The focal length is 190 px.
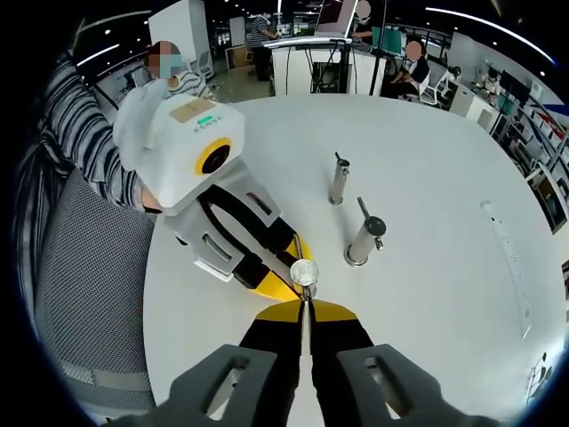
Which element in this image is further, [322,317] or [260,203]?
[260,203]

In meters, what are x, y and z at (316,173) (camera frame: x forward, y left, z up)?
(0.266, -0.030, 0.065)

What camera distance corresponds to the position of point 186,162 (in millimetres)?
79

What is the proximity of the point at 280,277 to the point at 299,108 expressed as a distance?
0.39 metres

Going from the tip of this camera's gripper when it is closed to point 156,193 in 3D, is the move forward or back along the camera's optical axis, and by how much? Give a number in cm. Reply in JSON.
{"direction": "back", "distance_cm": 4.0}

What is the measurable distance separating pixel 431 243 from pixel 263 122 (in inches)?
14.76

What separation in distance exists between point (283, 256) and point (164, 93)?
152 mm

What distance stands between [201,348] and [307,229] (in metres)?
0.18

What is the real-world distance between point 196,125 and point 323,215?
17.6 cm

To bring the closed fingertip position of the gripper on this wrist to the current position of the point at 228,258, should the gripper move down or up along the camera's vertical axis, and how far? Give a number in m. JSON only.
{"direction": "up", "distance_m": 0.032}

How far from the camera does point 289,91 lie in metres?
1.68

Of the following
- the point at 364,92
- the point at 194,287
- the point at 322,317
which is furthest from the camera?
the point at 364,92

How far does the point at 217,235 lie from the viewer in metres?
0.13

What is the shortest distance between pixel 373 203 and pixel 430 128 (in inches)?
14.48

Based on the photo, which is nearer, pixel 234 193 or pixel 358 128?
pixel 234 193

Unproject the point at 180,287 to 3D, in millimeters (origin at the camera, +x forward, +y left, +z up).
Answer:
(176, 134, -81)

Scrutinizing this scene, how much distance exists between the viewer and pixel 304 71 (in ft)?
4.86

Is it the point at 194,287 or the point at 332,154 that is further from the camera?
the point at 332,154

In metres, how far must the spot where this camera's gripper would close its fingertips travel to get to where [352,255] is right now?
0.08

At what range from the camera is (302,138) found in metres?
0.32

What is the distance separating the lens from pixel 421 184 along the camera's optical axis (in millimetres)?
252

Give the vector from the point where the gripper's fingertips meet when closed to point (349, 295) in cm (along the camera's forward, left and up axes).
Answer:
(4.6, -5.0, -1.6)

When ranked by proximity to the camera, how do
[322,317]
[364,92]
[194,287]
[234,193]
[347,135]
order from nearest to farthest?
[322,317] < [234,193] < [194,287] < [347,135] < [364,92]

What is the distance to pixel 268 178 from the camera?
0.860 feet

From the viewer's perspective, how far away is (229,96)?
2320 millimetres

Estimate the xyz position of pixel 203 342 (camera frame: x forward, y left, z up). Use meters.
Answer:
(0.144, 0.095, -0.128)

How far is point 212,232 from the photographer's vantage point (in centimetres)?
12.9
